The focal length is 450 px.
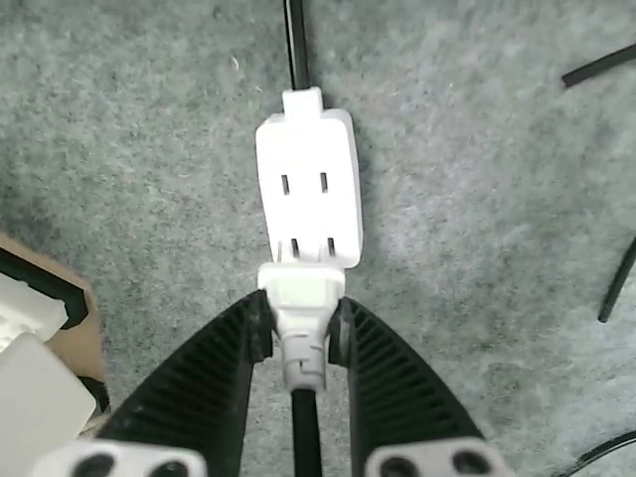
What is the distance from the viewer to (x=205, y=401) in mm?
87

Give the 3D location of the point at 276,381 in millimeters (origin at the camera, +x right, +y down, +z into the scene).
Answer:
(-23, 64, 201)

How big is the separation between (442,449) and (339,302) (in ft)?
0.17

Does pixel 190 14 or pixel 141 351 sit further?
pixel 141 351

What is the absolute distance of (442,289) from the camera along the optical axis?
0.572 feet

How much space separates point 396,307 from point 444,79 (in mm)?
88

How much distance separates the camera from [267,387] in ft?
0.67

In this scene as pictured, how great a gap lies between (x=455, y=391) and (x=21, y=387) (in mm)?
167

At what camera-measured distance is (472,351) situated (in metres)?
0.19

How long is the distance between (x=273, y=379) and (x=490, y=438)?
0.346 ft

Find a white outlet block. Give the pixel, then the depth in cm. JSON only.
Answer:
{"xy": [306, 188], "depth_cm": 13.5}

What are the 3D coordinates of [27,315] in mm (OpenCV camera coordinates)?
(-115, 29, 172)

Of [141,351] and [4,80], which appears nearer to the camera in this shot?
[4,80]

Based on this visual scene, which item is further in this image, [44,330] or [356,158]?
[44,330]

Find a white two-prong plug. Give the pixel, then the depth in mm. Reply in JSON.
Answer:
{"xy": [300, 298], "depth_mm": 117}

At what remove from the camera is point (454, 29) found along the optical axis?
13.2 centimetres

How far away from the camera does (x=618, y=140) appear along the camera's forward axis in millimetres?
145

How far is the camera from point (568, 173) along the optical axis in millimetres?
151

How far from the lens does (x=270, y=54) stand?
138 mm
